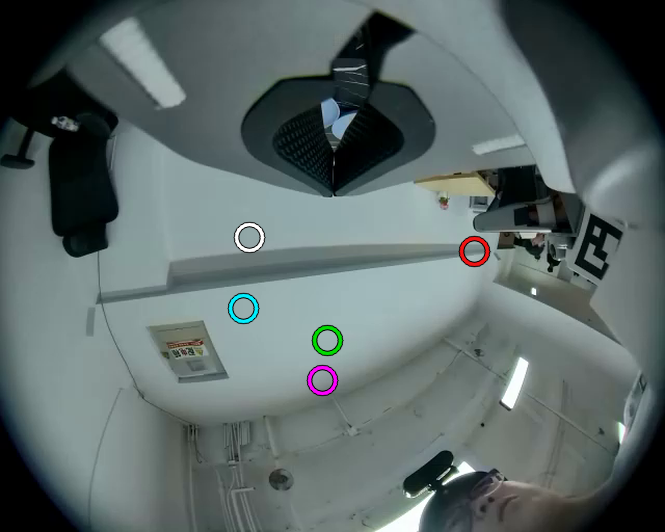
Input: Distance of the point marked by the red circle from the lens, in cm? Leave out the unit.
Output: 222.4
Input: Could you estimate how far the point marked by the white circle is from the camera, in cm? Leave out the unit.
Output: 87.9
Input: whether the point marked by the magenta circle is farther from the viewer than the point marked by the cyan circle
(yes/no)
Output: yes
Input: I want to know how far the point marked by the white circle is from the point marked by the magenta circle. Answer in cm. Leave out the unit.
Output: 141.5
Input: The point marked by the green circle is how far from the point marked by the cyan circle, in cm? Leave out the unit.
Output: 68.5
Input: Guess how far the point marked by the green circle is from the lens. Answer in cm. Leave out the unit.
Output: 118.7
